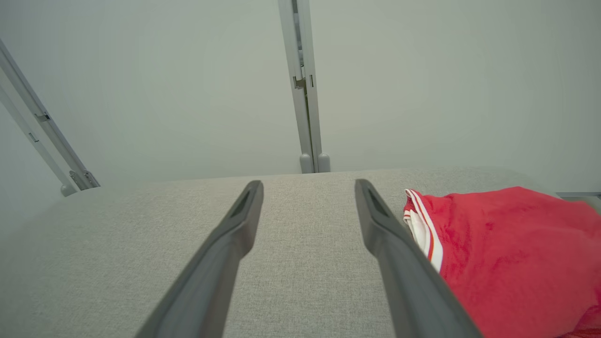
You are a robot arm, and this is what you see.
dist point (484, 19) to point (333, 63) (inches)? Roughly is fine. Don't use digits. fifteen inches
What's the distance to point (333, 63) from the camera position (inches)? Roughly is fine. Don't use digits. twenty-six inches
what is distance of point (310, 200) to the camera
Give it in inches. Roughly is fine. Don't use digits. sixteen inches
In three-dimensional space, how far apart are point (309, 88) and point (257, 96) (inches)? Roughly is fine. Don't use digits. seven inches
